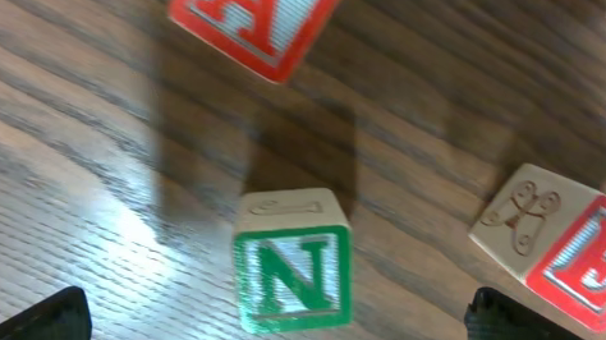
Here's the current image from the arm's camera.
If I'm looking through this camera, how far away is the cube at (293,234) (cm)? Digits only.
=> 10.2
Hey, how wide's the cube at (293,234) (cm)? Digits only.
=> 2.8
